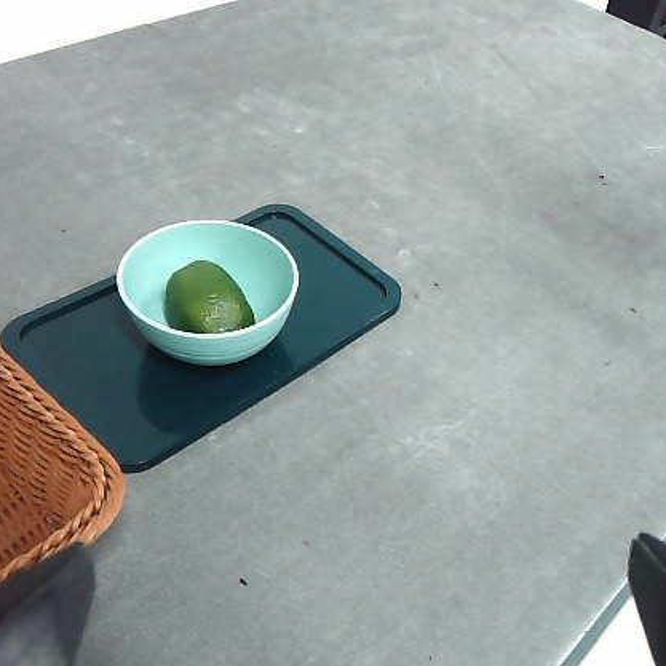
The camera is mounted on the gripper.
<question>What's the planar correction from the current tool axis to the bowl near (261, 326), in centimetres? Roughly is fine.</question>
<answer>left by 7 centimeters, then down by 6 centimeters</answer>
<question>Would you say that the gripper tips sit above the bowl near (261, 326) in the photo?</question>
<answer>no</answer>
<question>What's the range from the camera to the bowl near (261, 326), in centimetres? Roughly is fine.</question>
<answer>roughly 48 centimeters</answer>
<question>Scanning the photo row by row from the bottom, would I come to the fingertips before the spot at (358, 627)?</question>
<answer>no</answer>
